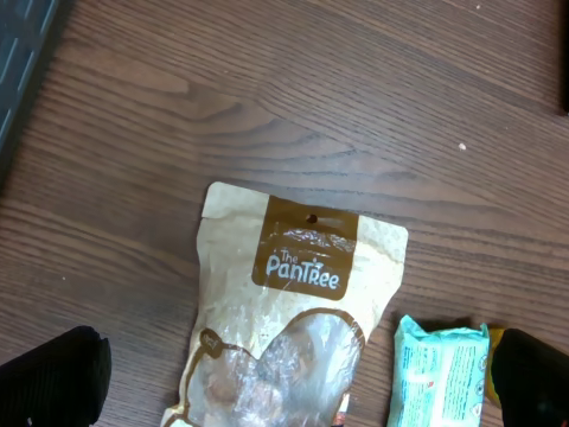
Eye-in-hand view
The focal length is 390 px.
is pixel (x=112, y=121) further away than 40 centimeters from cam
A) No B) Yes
A
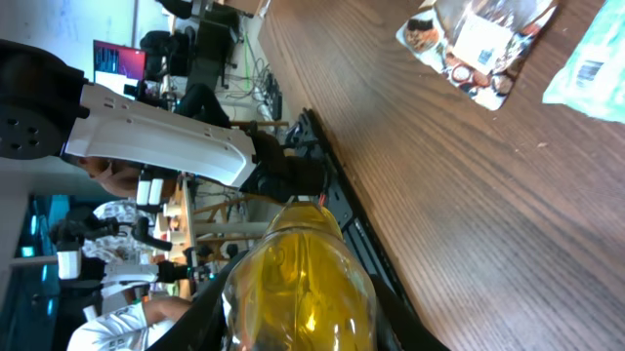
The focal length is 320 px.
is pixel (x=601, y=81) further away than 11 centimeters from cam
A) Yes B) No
A
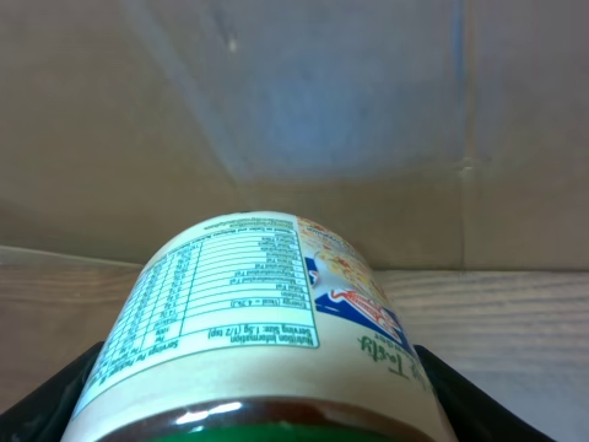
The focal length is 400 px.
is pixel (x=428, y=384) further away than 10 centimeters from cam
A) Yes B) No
B
